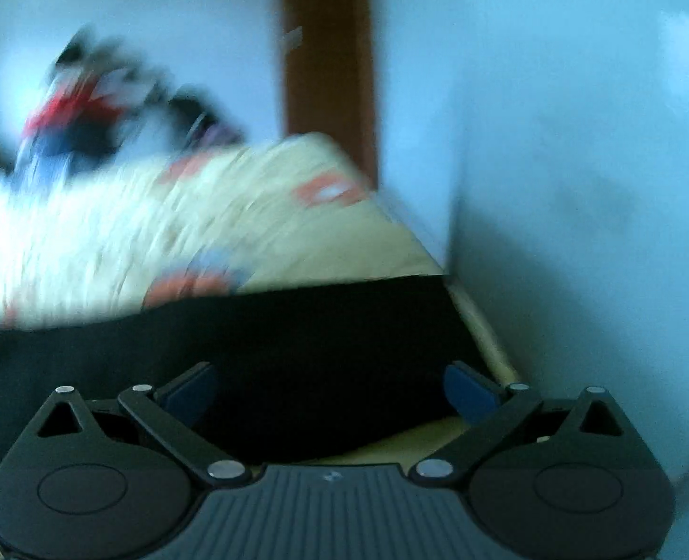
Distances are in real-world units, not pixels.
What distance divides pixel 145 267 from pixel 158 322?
0.330 ft

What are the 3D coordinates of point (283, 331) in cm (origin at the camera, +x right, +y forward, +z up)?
(-4.0, 23.1, -3.4)

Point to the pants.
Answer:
(312, 340)

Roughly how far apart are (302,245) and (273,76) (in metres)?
2.280

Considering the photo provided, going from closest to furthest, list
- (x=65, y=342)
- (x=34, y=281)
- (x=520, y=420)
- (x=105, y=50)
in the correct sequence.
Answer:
(x=520, y=420) < (x=65, y=342) < (x=34, y=281) < (x=105, y=50)

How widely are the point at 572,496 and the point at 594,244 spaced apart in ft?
1.622

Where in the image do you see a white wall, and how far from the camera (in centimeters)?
[572,202], 44.3 centimeters

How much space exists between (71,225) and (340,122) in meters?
2.199

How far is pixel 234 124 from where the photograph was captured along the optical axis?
2.172m

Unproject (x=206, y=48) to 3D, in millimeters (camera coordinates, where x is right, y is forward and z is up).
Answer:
(-913, 1887, 1568)

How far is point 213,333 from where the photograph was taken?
9.10 inches

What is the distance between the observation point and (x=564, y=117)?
1.359 feet

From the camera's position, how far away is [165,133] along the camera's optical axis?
1.700 meters

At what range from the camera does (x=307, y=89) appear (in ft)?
7.130

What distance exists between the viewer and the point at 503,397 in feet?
0.294

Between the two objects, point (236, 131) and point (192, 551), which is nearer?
point (192, 551)

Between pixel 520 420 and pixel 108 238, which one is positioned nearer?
pixel 520 420

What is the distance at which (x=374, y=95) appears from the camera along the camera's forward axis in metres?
1.342

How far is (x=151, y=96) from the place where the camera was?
5.548 feet
